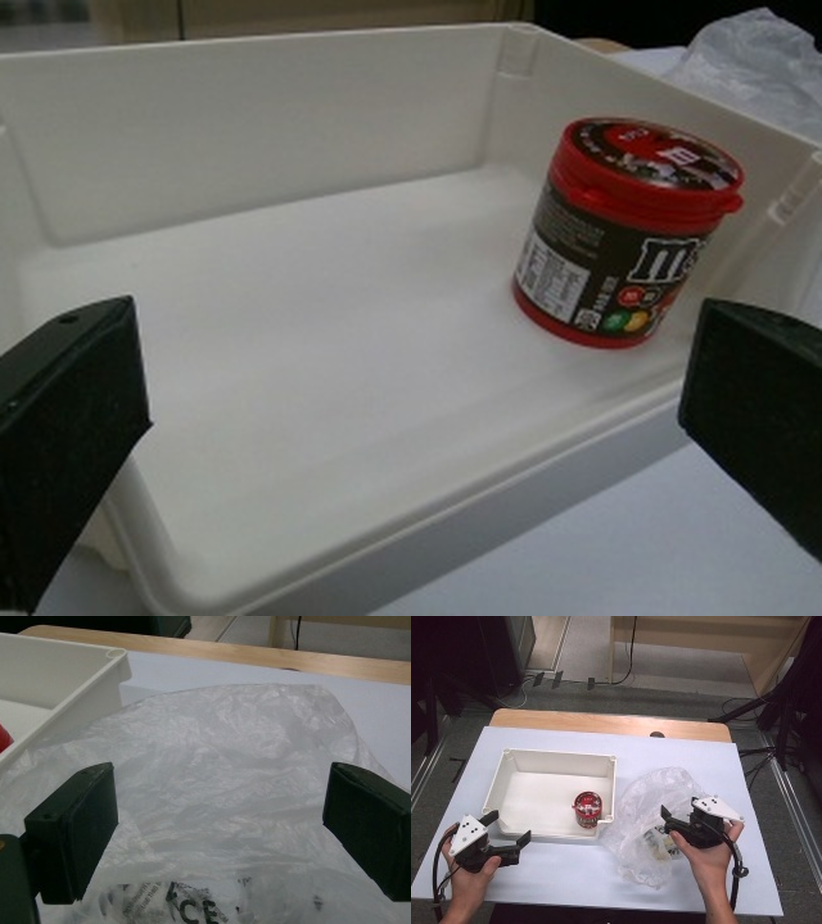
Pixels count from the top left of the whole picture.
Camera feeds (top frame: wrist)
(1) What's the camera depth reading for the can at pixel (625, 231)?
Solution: 19.6 centimeters
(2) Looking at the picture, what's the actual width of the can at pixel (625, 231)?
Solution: 5.9 centimeters
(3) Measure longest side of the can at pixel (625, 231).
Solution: 8.8 centimeters
